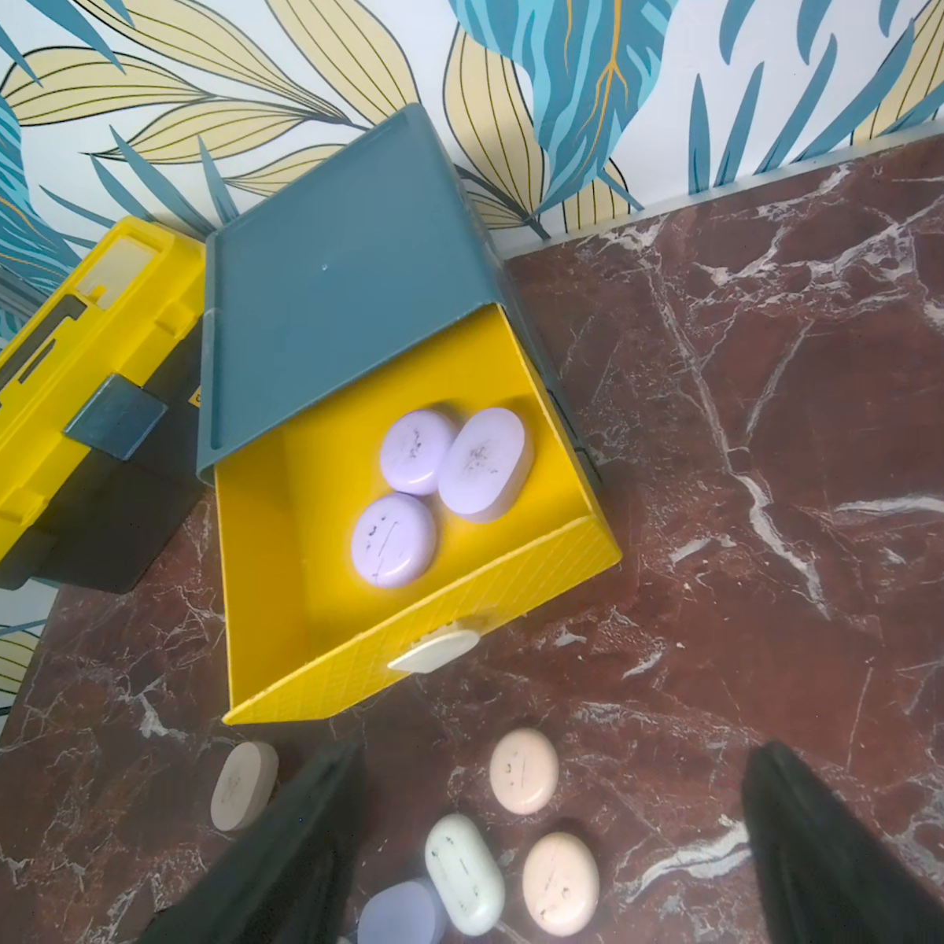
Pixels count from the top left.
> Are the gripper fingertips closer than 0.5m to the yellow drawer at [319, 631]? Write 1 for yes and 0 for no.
1
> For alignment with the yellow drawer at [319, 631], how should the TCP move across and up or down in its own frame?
left: 0.132m and down: 0.126m
